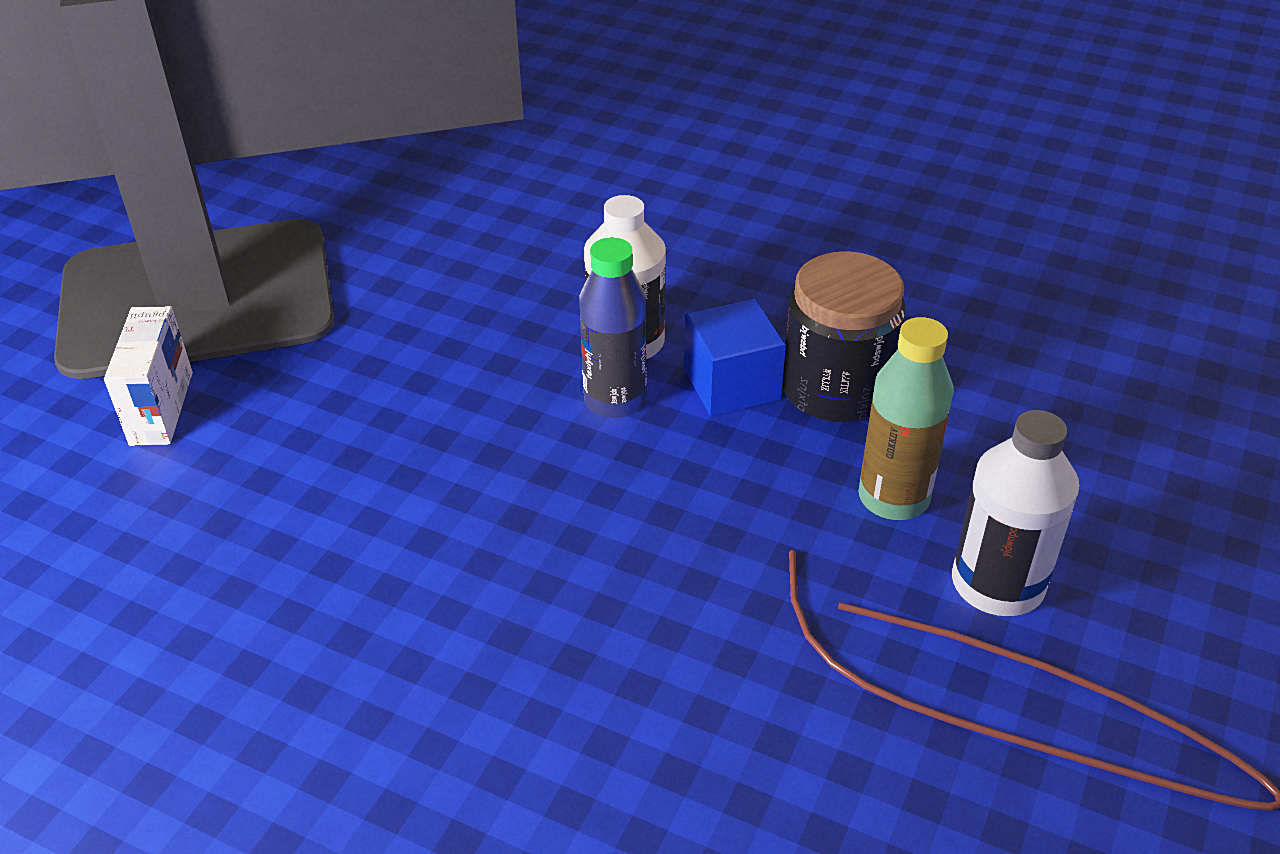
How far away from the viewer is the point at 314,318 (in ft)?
3.575

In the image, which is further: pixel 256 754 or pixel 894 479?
pixel 894 479

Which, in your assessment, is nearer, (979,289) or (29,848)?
(29,848)

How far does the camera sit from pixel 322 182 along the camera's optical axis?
49.30 inches

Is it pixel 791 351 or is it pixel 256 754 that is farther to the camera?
pixel 791 351

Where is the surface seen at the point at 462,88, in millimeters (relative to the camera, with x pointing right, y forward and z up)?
(-140, 1051, 267)

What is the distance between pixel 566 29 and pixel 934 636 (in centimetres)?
87.7

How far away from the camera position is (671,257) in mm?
1164

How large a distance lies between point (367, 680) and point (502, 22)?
508mm

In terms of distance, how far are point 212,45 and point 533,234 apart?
0.323 m

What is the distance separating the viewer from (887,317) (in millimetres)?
949

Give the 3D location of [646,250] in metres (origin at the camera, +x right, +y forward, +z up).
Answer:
(0.005, 1.004, 0.133)

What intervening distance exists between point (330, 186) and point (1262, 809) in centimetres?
92.1

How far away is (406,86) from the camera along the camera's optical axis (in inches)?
40.86

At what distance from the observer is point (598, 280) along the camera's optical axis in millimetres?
942

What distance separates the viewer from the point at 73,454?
99.1 cm

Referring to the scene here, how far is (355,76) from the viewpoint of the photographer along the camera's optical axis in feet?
3.352

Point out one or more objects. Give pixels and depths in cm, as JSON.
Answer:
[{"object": "bottle", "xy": [907, 423], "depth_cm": 87.5}, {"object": "monitor", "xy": [219, 104], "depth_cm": 101.0}]
